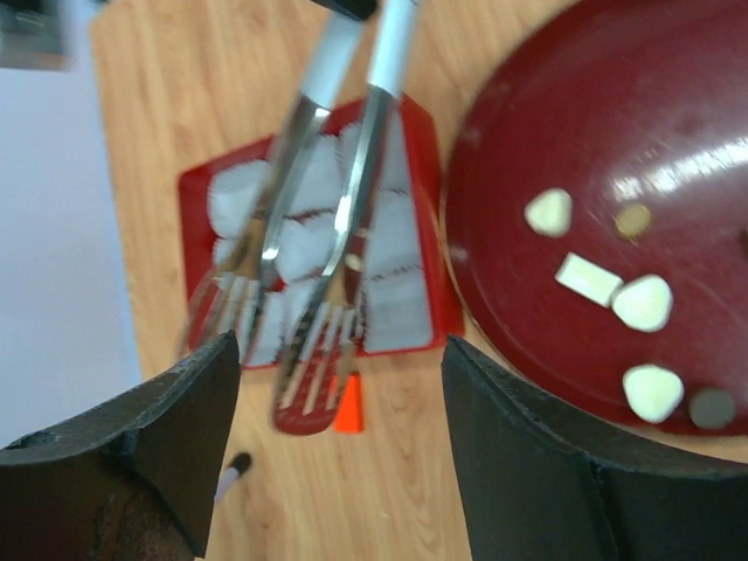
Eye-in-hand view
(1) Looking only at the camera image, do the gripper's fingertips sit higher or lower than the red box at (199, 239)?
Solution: Lower
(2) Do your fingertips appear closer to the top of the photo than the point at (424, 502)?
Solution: Yes
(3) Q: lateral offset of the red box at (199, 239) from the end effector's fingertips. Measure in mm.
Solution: Left: 147 mm
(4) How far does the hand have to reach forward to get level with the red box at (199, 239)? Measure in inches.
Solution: Approximately 10.9 in
